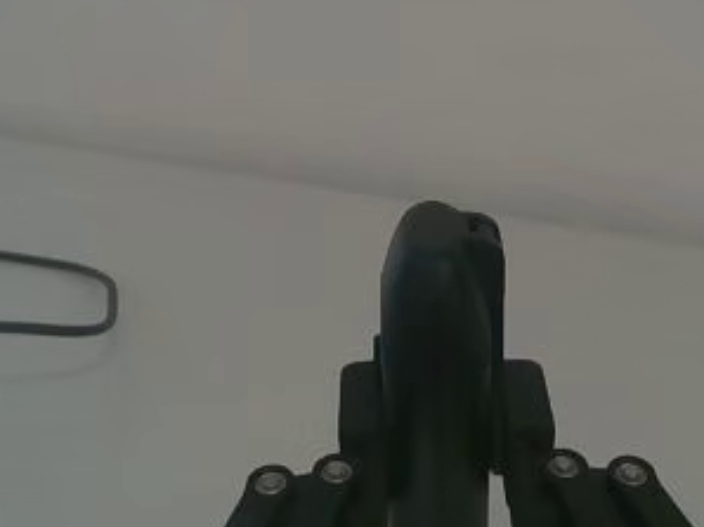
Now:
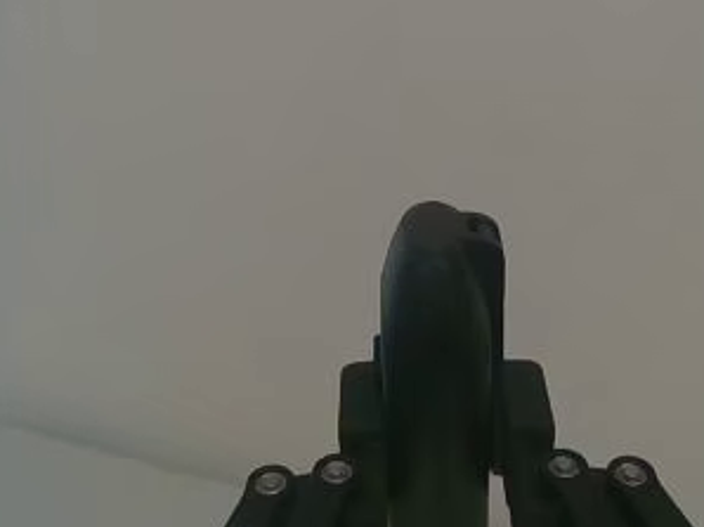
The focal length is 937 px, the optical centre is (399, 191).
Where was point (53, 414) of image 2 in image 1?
out of view
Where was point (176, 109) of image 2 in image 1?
out of view
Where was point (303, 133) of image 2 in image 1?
out of view
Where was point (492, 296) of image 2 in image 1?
on the gripper
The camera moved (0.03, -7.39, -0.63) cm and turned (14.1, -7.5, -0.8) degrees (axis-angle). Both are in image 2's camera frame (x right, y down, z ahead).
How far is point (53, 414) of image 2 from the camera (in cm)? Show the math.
Same point in image 1: out of view, so can't triangulate
Depth: about 76.7 cm
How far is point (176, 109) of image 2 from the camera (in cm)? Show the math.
Same point in image 1: out of view, so can't triangulate
Depth: about 65.3 cm
